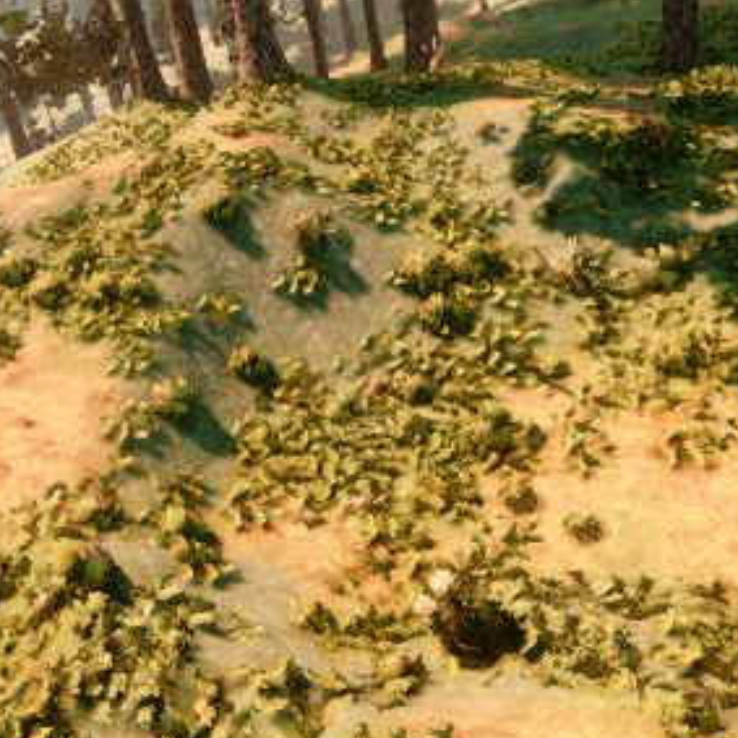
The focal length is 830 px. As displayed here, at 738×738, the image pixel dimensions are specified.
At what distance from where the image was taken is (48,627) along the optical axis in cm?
789

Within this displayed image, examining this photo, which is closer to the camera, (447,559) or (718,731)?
(718,731)

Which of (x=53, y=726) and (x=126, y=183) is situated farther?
(x=126, y=183)

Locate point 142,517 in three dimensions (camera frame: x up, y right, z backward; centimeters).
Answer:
(-165, -269, -996)

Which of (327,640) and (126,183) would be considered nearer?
(327,640)

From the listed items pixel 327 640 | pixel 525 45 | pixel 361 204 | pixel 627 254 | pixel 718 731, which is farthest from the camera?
pixel 525 45

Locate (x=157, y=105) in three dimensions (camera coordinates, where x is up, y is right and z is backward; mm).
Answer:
(9418, -7560, -27947)

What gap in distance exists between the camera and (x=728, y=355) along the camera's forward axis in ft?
37.5

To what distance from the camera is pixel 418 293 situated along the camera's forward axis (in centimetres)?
1342

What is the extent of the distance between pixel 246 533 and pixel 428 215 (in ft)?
21.2

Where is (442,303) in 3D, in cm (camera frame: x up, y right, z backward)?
(106, 103, -1268)

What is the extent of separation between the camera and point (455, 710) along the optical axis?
7.19 metres

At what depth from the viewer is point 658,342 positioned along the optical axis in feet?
39.8

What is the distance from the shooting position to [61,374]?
11.9 m

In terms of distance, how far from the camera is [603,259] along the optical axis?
1330 centimetres

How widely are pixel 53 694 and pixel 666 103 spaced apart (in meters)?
13.3

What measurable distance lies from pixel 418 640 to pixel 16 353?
7519 mm

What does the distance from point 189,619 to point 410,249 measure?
752cm

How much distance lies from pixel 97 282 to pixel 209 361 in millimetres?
2286

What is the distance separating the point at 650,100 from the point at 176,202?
8.82 meters

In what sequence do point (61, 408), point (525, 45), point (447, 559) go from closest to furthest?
point (447, 559), point (61, 408), point (525, 45)

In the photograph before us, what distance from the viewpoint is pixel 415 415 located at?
1181cm

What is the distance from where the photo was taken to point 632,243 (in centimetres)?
1331
